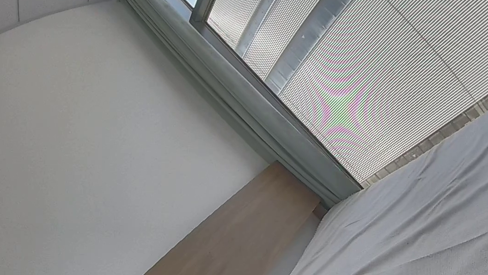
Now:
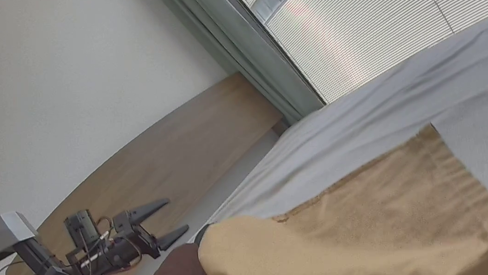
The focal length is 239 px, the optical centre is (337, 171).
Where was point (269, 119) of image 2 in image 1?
[309, 204]
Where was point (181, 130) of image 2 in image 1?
[232, 222]
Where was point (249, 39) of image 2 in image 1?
[287, 133]
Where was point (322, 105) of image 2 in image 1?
[357, 188]
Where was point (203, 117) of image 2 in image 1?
[250, 208]
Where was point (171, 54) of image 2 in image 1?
[214, 147]
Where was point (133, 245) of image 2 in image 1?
moved
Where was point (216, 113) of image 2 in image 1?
[262, 203]
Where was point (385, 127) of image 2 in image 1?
[437, 239]
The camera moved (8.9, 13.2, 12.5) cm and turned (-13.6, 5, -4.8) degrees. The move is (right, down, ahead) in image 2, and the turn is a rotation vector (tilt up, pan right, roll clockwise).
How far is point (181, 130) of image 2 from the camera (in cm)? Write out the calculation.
Same point in image 1: (232, 222)
Lens distortion: too large to triangulate
Depth ≈ 98.9 cm
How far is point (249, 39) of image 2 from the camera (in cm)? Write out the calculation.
Same point in image 1: (287, 133)
Lens distortion: too large to triangulate
Depth ≈ 111.4 cm
